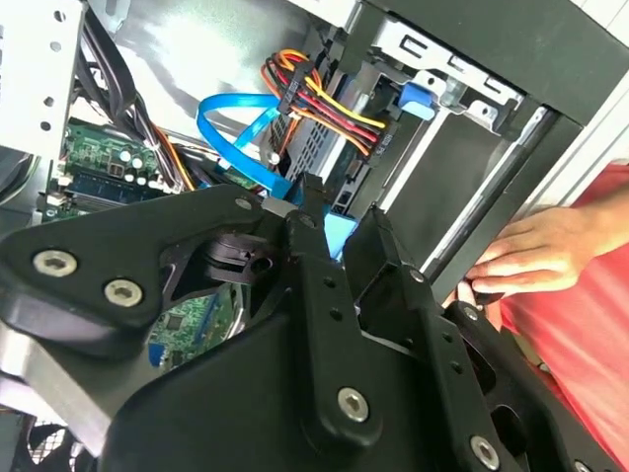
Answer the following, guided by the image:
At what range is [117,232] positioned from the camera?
78mm

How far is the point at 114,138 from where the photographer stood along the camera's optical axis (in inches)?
11.67

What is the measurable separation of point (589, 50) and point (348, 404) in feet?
0.629

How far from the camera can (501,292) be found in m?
0.464

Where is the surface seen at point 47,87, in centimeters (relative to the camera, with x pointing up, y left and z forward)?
(5.4, 9.7, 14.0)

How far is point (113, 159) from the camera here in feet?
0.993

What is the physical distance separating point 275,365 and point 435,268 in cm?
18.1

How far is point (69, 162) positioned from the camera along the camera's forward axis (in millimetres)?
297

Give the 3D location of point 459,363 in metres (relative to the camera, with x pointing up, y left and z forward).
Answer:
(-0.028, -0.031, 0.084)

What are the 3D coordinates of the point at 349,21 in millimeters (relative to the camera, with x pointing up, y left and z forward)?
(81, -13, 146)

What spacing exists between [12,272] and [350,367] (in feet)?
0.187

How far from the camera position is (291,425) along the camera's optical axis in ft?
0.207

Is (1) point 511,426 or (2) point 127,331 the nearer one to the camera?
(2) point 127,331

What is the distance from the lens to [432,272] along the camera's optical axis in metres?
0.236

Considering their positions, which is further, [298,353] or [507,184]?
[507,184]

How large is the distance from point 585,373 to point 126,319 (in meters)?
0.750

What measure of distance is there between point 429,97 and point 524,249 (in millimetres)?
321

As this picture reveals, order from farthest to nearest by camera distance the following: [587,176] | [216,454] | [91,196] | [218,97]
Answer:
[587,176] → [91,196] → [218,97] → [216,454]

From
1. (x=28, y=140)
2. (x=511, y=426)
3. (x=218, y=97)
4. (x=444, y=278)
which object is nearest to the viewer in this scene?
(x=511, y=426)

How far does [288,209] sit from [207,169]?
0.172 meters

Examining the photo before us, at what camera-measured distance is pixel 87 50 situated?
17.8cm

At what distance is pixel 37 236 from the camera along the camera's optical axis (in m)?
0.068
